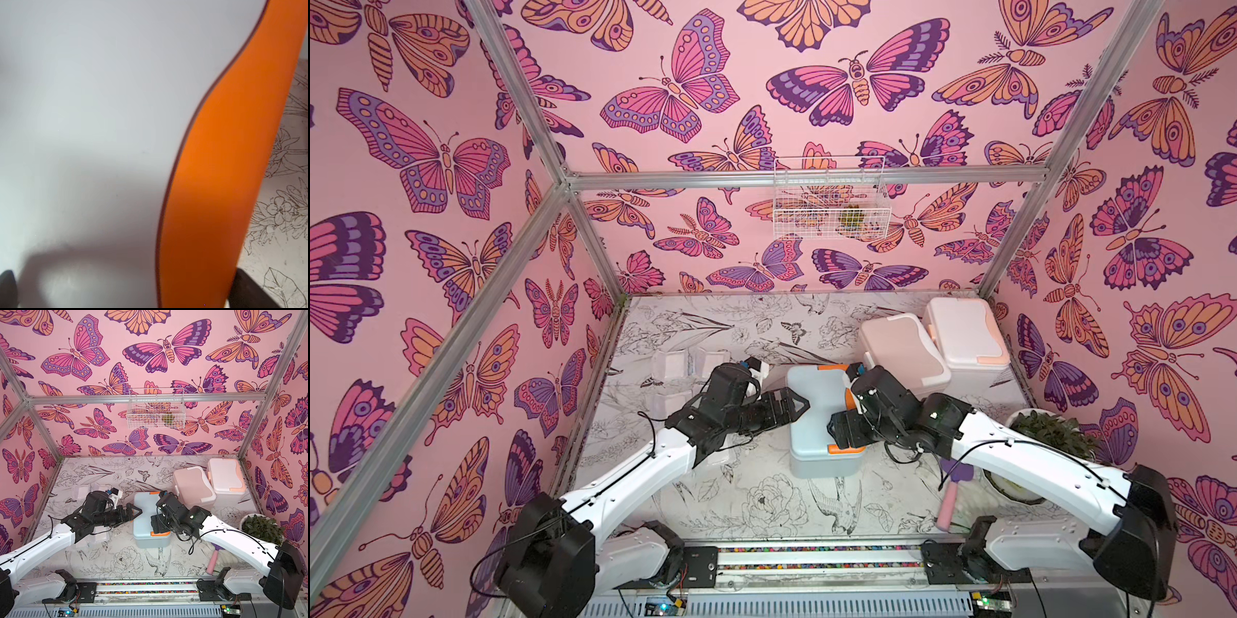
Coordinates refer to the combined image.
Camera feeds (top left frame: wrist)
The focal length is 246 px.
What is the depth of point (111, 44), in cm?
8.9
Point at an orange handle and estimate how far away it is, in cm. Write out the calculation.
Location: (242, 159)
Opposite edges: (187, 133), (269, 158)
Apparent span = √((269 − 187)² + (158 − 133)²) = 86 px
True span ≈ 2.8 cm
Depth = focal length × true span ÷ apparent span = 246 × 2.8 ÷ 86 = 8.0 cm
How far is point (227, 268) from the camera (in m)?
0.082
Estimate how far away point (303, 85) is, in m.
0.219
